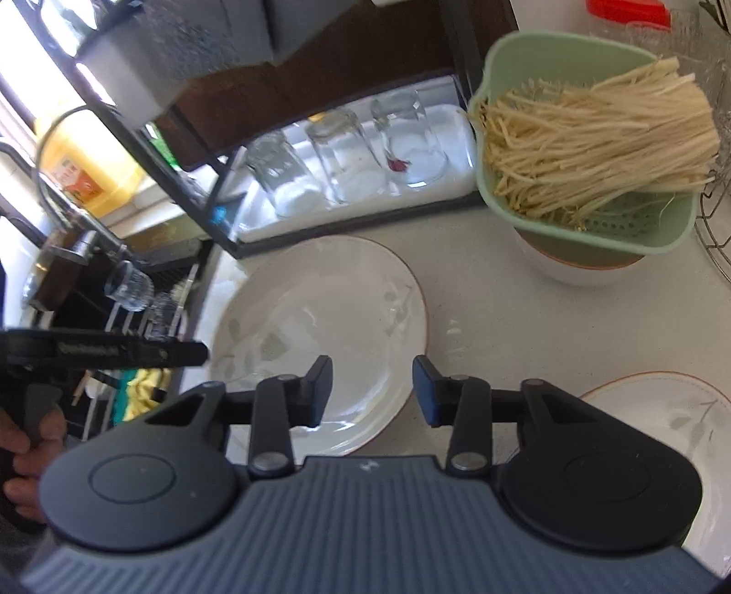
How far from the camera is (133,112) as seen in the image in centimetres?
20.5

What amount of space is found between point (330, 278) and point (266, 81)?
20.0cm

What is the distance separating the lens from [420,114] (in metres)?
0.279

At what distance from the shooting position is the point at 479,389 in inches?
3.40

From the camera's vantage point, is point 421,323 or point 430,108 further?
point 430,108

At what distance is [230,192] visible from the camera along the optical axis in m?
0.458

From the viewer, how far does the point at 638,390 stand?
14.5 cm

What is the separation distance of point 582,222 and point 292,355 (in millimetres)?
234

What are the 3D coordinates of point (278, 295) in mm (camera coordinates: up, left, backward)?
(-14, 82, -292)

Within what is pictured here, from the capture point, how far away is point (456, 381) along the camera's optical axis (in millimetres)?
95

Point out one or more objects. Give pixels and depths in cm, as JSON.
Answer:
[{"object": "plate", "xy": [320, 329], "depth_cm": 27.1}]

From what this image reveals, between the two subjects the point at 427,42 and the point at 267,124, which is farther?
the point at 267,124

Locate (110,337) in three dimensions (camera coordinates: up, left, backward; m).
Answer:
(-0.031, 0.140, -0.139)

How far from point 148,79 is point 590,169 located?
315mm

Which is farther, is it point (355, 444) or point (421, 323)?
point (421, 323)

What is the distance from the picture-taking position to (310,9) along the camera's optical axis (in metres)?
0.171

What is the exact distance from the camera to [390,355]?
0.238m

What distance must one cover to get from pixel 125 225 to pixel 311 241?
1.864ft
